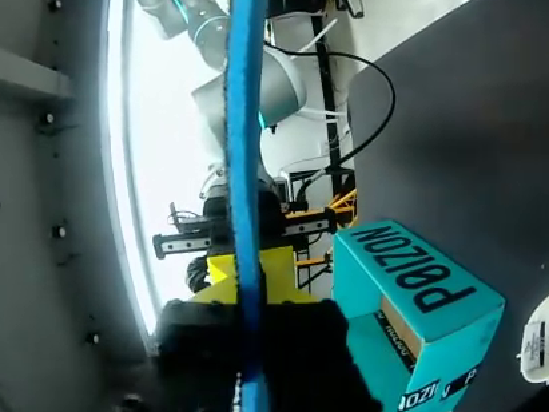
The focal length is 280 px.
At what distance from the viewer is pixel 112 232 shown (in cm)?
278.3

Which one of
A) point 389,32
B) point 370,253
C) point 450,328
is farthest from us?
point 389,32

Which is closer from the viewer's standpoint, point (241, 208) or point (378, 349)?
point (241, 208)

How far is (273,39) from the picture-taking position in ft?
7.661

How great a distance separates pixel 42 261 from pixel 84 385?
1.600m

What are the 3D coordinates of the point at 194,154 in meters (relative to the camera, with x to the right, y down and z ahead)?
(-0.864, -0.551, 2.923)

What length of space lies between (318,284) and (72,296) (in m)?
2.930

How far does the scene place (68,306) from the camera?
7.792 feet

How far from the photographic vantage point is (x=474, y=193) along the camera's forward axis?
35.9 centimetres

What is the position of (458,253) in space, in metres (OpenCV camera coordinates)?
(0.320, 0.090, 0.408)

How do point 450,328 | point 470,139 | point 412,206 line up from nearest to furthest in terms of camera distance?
1. point 450,328
2. point 470,139
3. point 412,206

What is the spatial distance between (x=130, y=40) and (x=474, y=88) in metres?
3.479

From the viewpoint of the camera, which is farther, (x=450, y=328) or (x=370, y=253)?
(x=370, y=253)

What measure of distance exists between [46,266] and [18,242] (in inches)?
18.54

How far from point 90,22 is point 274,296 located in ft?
12.202

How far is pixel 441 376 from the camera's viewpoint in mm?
297

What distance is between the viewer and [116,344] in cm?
296.7

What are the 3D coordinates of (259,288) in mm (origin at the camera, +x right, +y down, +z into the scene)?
(-4, 26, 87)

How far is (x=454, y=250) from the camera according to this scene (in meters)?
0.419

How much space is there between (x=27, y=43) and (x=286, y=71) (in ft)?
10.476

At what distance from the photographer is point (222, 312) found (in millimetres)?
82

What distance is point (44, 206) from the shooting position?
2193mm
